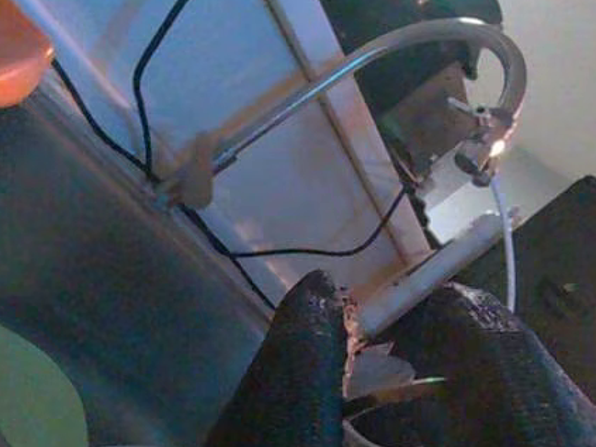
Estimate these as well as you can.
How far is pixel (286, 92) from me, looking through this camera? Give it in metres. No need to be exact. roughly 0.62m
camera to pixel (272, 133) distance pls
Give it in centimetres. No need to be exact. roughly 64cm
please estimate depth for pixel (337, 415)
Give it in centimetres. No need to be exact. roughly 7cm
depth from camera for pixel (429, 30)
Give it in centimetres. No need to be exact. roughly 52cm
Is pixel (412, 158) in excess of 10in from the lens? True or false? true
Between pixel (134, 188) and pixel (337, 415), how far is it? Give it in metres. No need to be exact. roughly 0.48m
